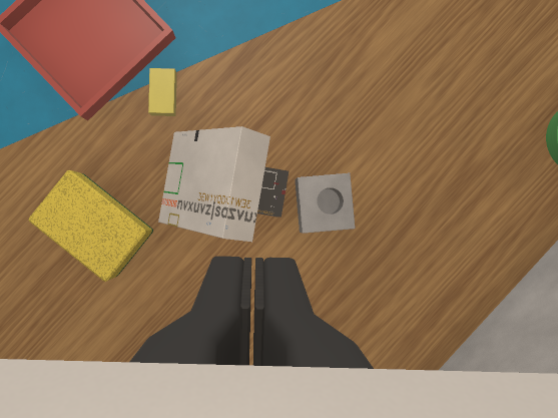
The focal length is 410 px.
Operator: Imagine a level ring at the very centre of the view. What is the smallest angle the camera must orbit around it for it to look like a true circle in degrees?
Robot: 4
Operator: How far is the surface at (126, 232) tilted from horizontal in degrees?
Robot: 0
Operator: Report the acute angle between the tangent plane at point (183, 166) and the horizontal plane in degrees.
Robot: 49
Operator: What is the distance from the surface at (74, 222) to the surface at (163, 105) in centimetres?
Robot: 16.6
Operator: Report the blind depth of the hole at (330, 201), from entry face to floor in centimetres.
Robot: 2.0
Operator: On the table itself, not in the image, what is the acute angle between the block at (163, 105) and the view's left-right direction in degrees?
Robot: 89
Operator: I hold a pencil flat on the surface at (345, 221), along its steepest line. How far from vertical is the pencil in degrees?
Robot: 90
